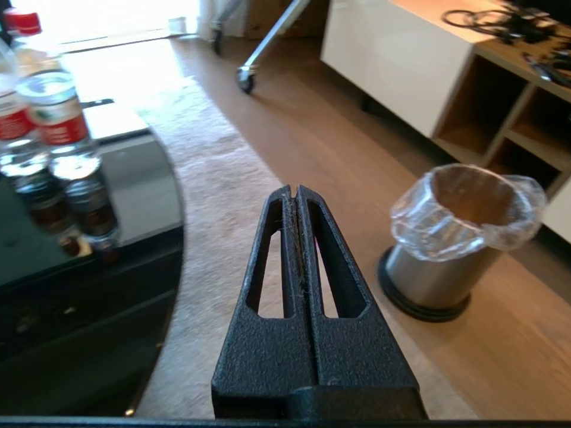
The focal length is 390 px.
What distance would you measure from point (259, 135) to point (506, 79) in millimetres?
773

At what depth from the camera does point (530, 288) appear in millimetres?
1024

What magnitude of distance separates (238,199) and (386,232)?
0.437m

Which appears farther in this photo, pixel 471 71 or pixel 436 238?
pixel 471 71

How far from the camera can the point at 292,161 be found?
1292 mm

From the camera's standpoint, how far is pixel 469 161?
46.93 inches

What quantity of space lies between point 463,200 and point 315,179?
472 millimetres

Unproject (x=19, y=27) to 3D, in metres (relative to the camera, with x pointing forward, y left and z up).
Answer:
(0.391, 0.280, 0.198)

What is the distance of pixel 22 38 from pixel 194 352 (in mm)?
638

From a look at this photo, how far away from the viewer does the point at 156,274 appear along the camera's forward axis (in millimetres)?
423

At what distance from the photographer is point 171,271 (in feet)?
1.406

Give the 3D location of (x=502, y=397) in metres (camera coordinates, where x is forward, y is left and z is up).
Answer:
(0.822, -0.450, -0.383)

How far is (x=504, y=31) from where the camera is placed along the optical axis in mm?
1098

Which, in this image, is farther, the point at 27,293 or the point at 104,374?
the point at 27,293

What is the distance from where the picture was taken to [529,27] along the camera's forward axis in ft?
3.661

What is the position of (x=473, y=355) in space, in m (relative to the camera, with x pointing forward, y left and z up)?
(0.881, -0.417, -0.317)

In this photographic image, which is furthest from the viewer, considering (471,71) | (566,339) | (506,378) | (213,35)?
(213,35)

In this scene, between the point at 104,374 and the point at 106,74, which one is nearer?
the point at 104,374

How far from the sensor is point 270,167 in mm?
1260

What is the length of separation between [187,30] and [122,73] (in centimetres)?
47.6

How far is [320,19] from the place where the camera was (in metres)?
1.994

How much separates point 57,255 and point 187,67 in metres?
1.414

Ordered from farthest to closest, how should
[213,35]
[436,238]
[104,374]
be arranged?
[213,35], [436,238], [104,374]
